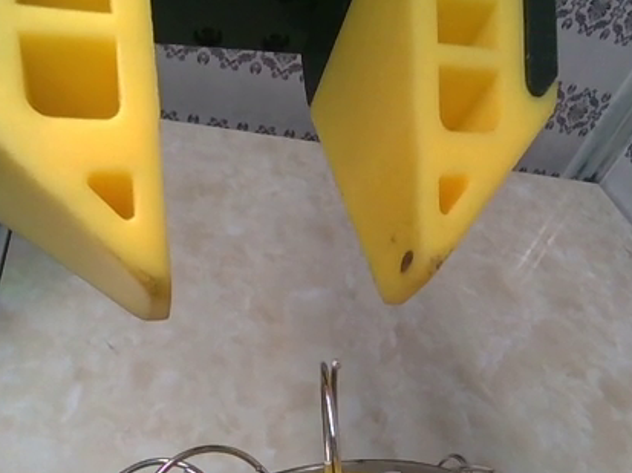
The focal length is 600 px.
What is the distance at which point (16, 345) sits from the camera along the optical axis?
0.394 m

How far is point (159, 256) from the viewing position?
75 millimetres

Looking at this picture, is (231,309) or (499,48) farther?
(231,309)

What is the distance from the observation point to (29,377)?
378mm

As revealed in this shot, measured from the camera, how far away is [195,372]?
0.414 m

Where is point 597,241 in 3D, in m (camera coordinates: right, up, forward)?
(0.339, -0.006, 0.713)

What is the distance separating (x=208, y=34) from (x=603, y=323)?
564 mm

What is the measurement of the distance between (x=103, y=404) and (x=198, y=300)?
115 millimetres

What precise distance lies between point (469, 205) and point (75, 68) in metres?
0.057

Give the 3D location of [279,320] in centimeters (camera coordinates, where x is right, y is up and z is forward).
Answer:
(-2.9, -6.7, 47.4)

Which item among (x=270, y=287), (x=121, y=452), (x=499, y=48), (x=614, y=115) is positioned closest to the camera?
(x=499, y=48)

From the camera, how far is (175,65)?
687 millimetres

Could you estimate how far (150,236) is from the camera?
0.245 ft

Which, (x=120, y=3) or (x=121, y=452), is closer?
(x=120, y=3)

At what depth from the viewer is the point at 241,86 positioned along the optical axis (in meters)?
0.719

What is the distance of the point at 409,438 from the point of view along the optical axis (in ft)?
1.377

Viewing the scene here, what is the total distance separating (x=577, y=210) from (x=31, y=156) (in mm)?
778
